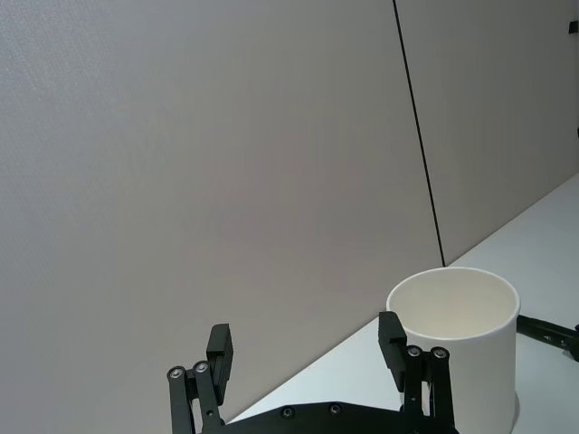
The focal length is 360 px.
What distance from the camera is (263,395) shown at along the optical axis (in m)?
0.369

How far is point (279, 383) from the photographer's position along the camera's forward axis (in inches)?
14.85

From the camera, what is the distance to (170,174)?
0.986 feet

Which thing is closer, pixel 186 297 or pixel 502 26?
pixel 186 297

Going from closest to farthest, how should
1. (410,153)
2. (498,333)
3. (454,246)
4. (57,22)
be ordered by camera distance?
1. (498,333)
2. (57,22)
3. (410,153)
4. (454,246)

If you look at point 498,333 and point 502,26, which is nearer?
point 498,333

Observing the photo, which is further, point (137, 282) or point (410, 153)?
point (410, 153)

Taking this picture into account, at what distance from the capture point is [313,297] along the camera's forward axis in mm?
388

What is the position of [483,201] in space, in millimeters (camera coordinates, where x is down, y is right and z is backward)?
(-15, 286, -526)

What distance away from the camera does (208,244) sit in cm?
32.3

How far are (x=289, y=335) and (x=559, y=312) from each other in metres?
0.281

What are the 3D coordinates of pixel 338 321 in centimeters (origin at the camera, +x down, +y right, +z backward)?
(12.7, 5.5, -41.0)

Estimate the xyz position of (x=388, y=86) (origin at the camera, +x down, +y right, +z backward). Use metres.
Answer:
(-0.146, 0.114, -0.414)

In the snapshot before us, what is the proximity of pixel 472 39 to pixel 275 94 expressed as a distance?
317 millimetres

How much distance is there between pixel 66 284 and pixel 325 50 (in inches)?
12.51

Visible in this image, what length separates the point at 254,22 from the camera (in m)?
0.325

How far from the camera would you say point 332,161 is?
1.259 feet

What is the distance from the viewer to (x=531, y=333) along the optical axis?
337 mm

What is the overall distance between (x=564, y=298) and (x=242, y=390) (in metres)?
0.355

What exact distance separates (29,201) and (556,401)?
1.411 feet

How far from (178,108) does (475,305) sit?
284 millimetres

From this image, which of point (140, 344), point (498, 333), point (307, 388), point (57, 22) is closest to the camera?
point (498, 333)

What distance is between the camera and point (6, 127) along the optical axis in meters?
0.243
